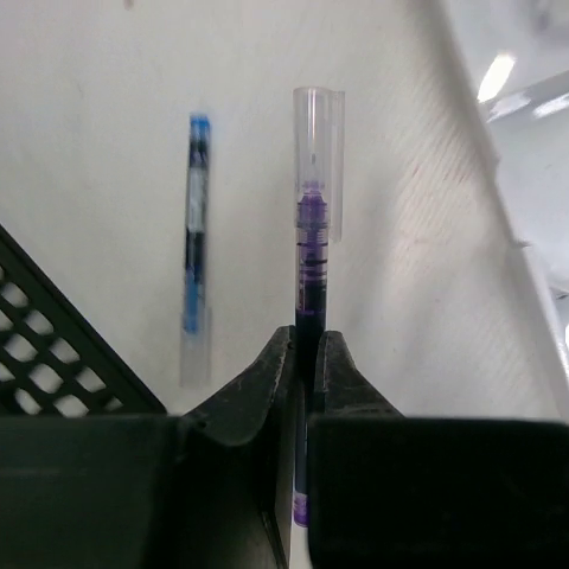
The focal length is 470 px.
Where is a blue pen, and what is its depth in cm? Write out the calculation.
Position in the image: (193, 373)
Edge pixels: (193, 384), (197, 114)
Size in pixels = √((197 - 193)² + (384 - 114)²) = 270 px
Actual size ≈ 14.2 cm
Depth = focal length × actual size / size in pixels = 470 × 14.2 / 270 = 24.7 cm
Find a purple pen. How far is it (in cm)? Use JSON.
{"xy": [318, 107], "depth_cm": 22.3}
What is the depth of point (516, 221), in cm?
20.6
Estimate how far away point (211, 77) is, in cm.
23.9
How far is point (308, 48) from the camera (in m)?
0.23
